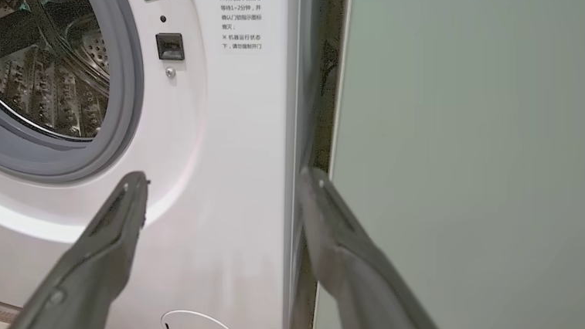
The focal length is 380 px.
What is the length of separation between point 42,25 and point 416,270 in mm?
708

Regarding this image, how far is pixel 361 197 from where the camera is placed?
34.2 cm

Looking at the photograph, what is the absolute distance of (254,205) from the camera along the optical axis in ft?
1.171

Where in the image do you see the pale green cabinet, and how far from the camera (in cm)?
(522, 113), 28.2 cm

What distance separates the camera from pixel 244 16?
9.85 inches

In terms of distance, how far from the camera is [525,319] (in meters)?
0.412

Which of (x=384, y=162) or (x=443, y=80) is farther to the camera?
(x=384, y=162)

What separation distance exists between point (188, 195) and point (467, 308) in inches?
11.33

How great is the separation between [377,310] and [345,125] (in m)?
0.237

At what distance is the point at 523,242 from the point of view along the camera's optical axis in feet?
1.160

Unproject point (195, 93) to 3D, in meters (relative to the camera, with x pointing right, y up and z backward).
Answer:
(-0.083, 0.060, -0.311)

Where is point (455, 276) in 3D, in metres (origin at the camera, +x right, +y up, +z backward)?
(0.144, -0.101, -0.387)

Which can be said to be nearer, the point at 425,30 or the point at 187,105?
the point at 425,30

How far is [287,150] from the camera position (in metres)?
0.320

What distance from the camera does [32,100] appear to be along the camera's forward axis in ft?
1.890

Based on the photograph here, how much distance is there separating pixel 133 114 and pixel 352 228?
1.000ft

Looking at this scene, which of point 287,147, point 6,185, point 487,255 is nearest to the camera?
point 287,147

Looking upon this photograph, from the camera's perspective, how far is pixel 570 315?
402 millimetres
